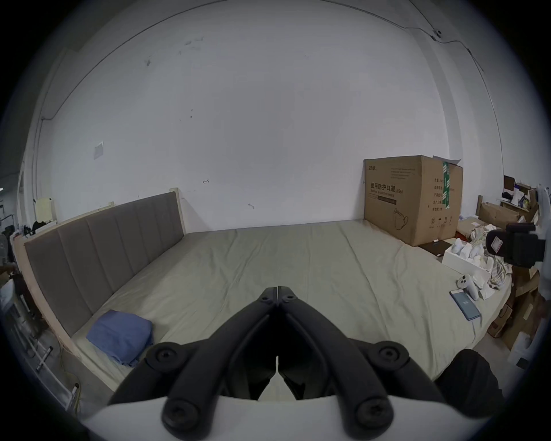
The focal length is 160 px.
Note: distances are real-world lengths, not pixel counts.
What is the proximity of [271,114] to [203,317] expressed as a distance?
49.69 inches

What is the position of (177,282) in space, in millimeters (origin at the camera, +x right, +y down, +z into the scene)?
(-409, 255, 573)

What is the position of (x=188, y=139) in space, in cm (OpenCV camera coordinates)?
(-68.1, -63.3, 105.6)

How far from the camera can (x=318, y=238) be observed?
0.937 m

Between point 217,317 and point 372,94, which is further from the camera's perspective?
point 372,94

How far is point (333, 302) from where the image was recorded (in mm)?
440

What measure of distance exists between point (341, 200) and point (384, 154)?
59.3cm

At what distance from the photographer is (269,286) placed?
0.549 m

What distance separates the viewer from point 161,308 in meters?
0.417

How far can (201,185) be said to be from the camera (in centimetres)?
115.8

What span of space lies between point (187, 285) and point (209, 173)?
86.6 centimetres

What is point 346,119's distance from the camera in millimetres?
1053

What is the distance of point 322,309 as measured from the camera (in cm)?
41.8

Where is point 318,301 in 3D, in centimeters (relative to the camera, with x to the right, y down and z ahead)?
(13.2, 24.6, 45.5)

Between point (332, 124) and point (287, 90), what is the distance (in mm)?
440

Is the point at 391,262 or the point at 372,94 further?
the point at 372,94

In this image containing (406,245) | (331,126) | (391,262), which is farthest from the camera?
(331,126)

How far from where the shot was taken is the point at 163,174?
1.109m

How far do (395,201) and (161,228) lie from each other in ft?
4.916

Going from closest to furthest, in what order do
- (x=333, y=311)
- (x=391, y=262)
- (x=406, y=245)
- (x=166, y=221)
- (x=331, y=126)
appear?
(x=333, y=311)
(x=391, y=262)
(x=406, y=245)
(x=166, y=221)
(x=331, y=126)

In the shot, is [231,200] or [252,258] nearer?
[252,258]

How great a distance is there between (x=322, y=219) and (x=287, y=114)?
858 millimetres

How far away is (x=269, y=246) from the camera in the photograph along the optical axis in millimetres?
885
